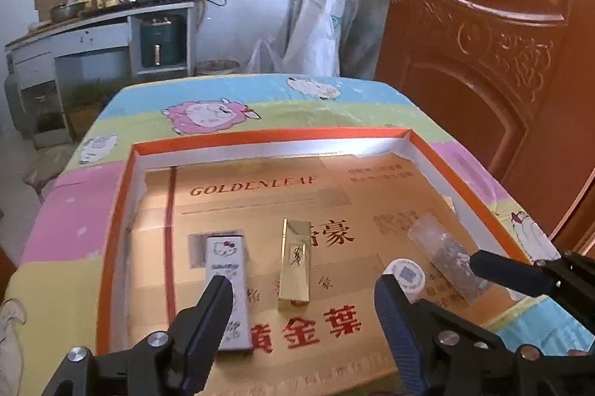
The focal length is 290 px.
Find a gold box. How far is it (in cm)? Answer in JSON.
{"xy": [294, 263], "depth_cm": 17.8}
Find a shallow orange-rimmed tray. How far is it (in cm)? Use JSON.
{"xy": [117, 234], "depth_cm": 17.3}
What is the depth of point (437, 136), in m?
0.407
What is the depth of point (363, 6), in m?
1.349
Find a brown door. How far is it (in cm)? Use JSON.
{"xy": [524, 38], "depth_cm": 41.9}
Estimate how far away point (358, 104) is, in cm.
45.1
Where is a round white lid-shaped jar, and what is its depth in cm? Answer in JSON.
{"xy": [407, 275], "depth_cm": 18.8}
